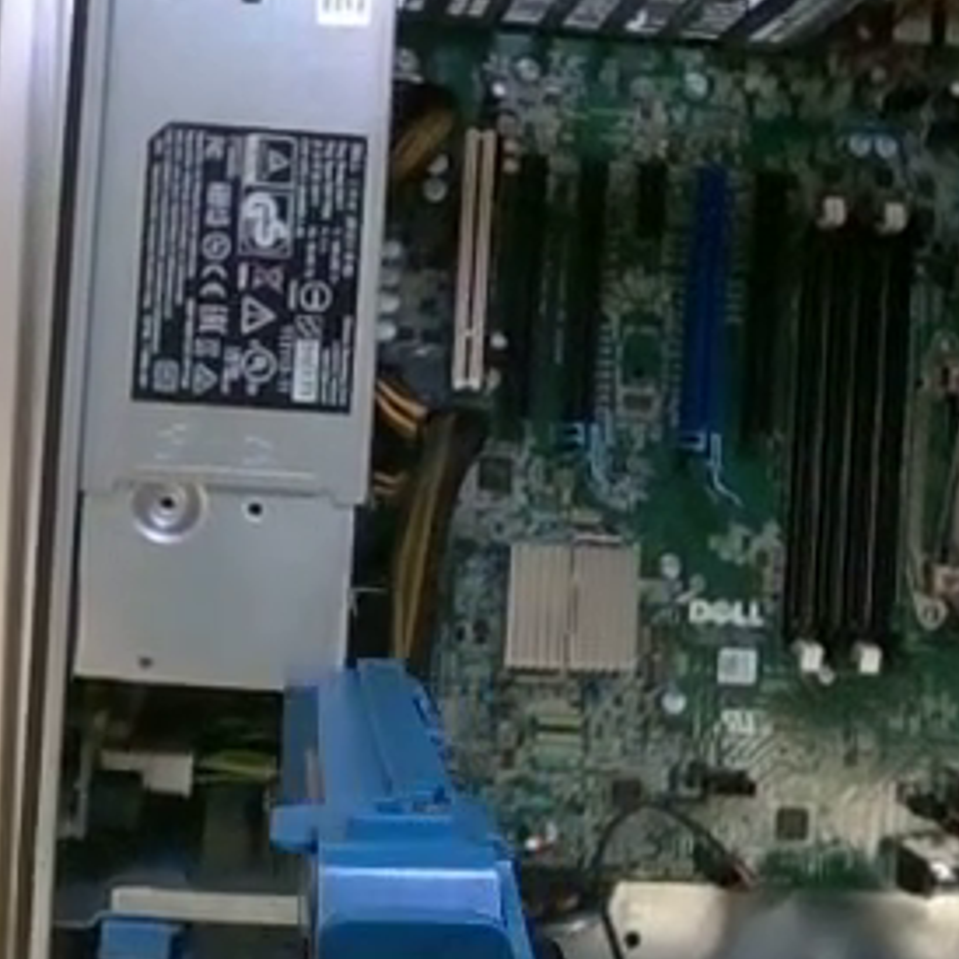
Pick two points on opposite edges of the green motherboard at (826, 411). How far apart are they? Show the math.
Actual span ≈ 28.8 cm
Edges: (809, 883), (840, 54)
Span in pixels = √((840 − 809)² + (883 − 54)²) = 830 px
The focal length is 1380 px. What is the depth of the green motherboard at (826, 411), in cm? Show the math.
Distance = focal length × actual span / span in pixels = 1380 × 28.8 / 830 = 47.9 cm
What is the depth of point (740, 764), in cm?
47.4
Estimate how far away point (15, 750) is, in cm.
48.3
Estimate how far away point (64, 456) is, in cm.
31.5
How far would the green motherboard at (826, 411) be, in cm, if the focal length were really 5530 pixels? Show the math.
Distance = focal length × actual span / span in pixels = 5530 × 28.8 / 830 = 191.9 cm
